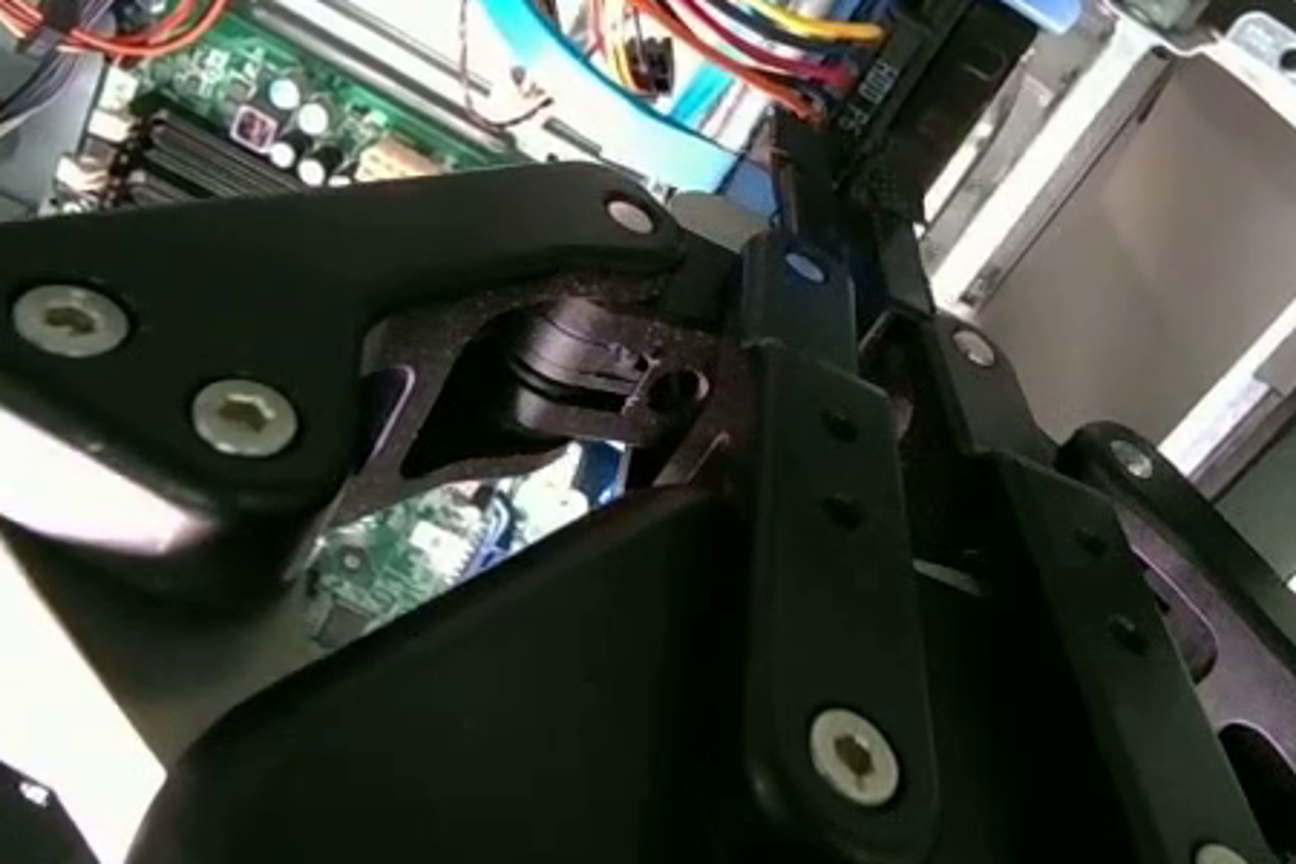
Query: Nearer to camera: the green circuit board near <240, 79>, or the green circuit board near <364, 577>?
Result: The green circuit board near <240, 79> and the green circuit board near <364, 577> differ in depth, and the closer of them is the green circuit board near <240, 79>.
